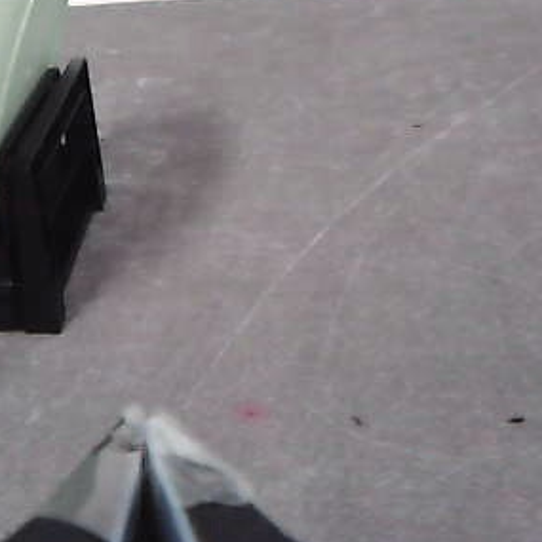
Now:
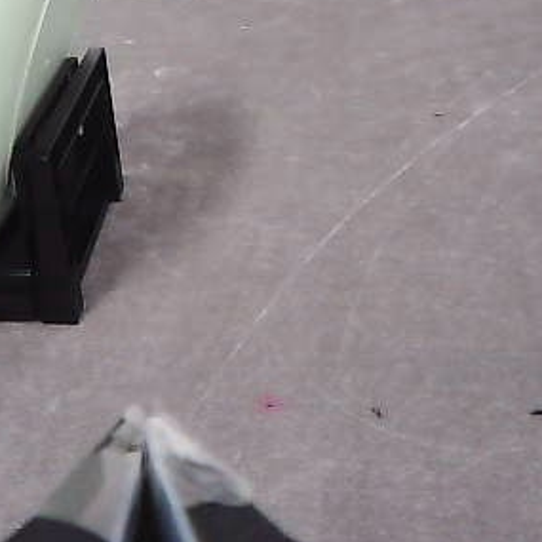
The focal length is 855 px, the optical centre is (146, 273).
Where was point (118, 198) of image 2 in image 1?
[101, 208]
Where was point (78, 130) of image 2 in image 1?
[61, 139]
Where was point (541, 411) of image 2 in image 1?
[518, 419]
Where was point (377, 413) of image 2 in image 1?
[358, 421]
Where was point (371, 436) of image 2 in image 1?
[352, 444]
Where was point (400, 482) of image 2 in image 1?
[380, 489]
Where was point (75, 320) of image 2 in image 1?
[57, 329]
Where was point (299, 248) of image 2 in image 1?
[281, 257]
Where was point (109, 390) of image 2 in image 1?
[91, 400]
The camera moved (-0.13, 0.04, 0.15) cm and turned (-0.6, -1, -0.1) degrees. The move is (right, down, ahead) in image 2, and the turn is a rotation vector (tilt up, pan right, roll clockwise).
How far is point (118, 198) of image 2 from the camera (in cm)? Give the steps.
Match in image 1: (101, 208)
Lens distortion: small
Corrected for the turn = (101, 208) rotated by (0.6, 1, 0.1) degrees = (116, 199)
Parallax in x = 116 - 118 = -2 px, too small to triangulate
Depth: about 44.8 cm
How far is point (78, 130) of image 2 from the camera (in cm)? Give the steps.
Match in image 1: (61, 139)
Lens distortion: small
Corrected for the turn = (61, 139) rotated by (0.6, 1, 0.1) degrees = (76, 130)
Parallax in x = 76 - 78 = -2 px, too small to triangulate
Depth: about 36.8 cm
